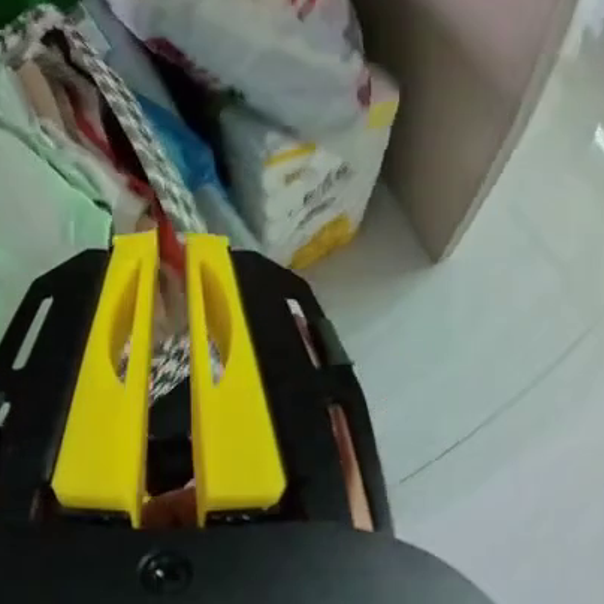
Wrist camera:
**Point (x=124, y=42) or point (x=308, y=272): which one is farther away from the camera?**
point (x=308, y=272)

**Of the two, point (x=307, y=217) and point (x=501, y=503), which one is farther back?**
point (x=501, y=503)

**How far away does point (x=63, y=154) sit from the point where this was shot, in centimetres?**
26.1cm

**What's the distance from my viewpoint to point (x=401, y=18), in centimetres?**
62.2cm

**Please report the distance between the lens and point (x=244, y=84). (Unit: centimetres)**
49.0cm

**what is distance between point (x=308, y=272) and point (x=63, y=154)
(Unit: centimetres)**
86.4cm

